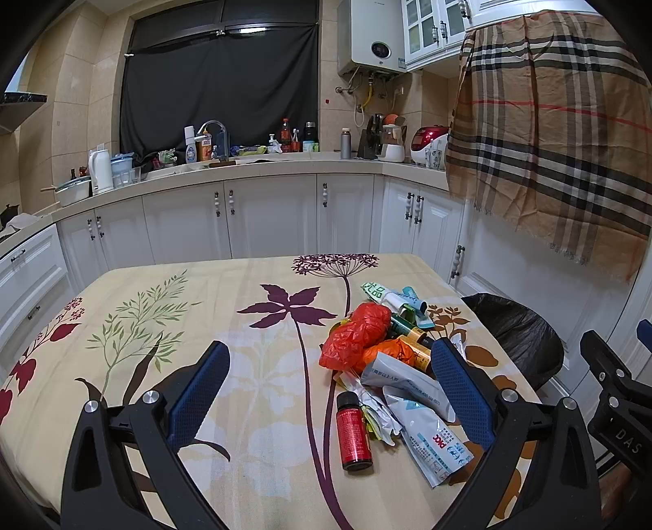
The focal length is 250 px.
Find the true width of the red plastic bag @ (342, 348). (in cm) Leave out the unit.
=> 3.2
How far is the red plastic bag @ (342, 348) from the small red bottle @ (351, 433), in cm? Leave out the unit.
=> 8.0
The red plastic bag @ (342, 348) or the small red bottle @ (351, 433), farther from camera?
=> red plastic bag
